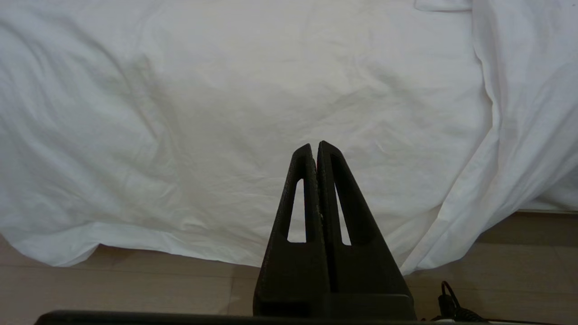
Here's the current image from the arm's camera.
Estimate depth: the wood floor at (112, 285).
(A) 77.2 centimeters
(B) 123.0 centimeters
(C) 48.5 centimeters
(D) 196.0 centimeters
(A) 77.2 centimeters
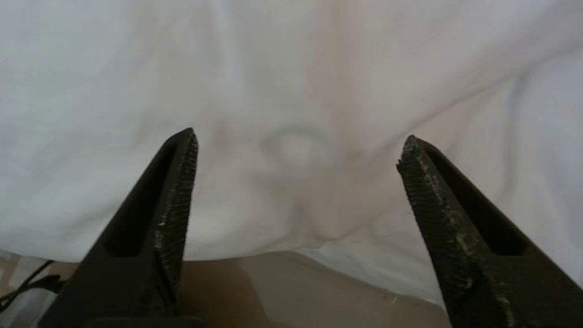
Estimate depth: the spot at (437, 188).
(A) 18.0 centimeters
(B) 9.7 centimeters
(B) 9.7 centimeters
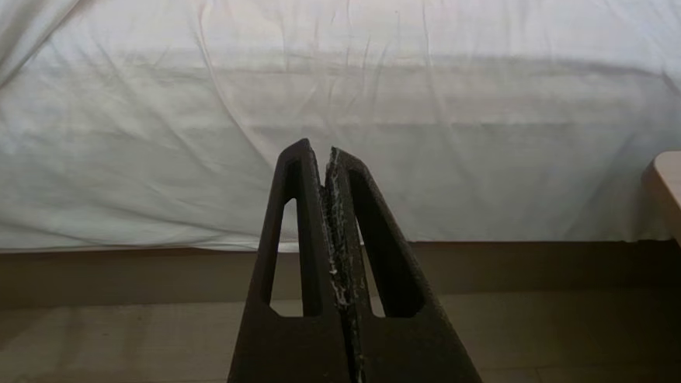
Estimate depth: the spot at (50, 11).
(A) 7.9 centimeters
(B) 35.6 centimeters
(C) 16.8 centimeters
(B) 35.6 centimeters
